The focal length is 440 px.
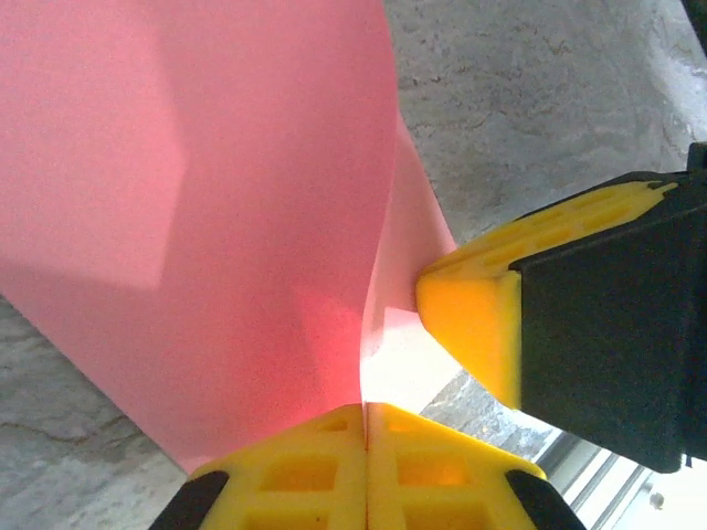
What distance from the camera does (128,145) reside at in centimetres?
8.2

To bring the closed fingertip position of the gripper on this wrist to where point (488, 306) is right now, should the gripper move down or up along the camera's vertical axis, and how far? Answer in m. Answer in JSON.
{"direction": "up", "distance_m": 0.026}

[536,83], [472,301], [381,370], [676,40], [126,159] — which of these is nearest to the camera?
[126,159]

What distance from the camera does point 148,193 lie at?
86 millimetres

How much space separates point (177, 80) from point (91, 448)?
0.08m

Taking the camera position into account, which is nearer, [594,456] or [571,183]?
[571,183]

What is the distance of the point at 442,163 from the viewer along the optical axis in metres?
0.13

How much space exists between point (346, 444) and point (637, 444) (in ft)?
0.21

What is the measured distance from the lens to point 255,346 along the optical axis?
10.2cm

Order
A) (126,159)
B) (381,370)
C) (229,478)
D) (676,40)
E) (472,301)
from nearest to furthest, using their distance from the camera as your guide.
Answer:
(229,478)
(126,159)
(472,301)
(381,370)
(676,40)

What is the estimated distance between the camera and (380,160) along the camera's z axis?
115mm

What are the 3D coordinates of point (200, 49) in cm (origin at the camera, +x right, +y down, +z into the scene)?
(-3.2, -4.4, 8.7)

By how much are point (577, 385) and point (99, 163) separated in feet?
0.35

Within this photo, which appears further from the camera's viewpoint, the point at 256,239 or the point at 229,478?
the point at 256,239

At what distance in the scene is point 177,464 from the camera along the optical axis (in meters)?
0.10

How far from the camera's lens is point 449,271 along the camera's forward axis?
115 millimetres

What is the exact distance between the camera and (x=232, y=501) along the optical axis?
57 mm

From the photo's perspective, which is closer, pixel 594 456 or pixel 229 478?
pixel 229 478

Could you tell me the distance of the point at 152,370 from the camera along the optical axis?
0.297 feet

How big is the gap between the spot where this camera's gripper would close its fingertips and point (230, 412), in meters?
0.03

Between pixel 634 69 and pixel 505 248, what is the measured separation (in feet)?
0.43

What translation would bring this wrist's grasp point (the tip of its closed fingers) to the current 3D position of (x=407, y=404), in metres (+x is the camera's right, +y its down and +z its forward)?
(0.014, 0.008, 0.041)

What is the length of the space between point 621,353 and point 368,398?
65 mm

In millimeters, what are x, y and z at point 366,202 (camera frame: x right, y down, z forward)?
(2, -17, 114)

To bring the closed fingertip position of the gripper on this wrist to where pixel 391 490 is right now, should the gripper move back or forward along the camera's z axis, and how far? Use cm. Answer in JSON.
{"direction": "back", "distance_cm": 3.4}

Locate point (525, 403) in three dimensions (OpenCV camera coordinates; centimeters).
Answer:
(3.9, 3.2, 10.0)

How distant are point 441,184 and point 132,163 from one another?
8.2 centimetres
